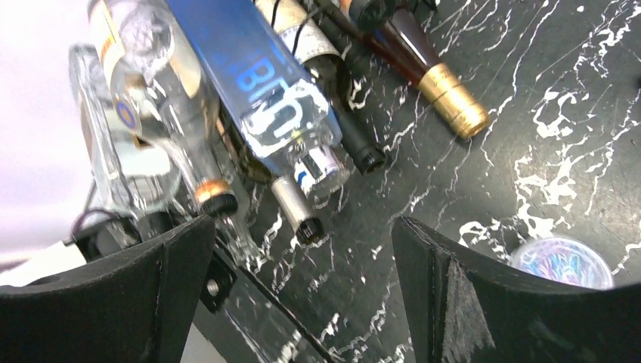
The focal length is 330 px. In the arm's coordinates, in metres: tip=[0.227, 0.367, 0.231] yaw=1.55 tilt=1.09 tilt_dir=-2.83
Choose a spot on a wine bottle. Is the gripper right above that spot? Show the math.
Wine bottle: at (317, 54)
Where the gripper would land: (424, 223)
Offset right in the image: about -0.073 m
Offset up in the image: about 0.163 m
Image right, in the arm's axes = (cos(yaw), sin(yaw)) = (cos(1.55), sin(1.55)) = (0.021, 1.000)
Image up, in the arm's axes = (-sin(yaw), cos(yaw)) = (-1.000, 0.021)
Move = offset right * image right + offset up * image up = -0.073 * (0.021, 1.000) + 0.163 * (-1.000, 0.021) = (-0.165, -0.070) m
Goal = tip + move = (0.227, 0.367) + (-0.165, -0.070) = (0.062, 0.297) m
Distance to move = sqrt((-0.165)^2 + (-0.070)^2) = 0.179 m
Lined up (within 0.02 m)? 0.179 >= 0.02, so no
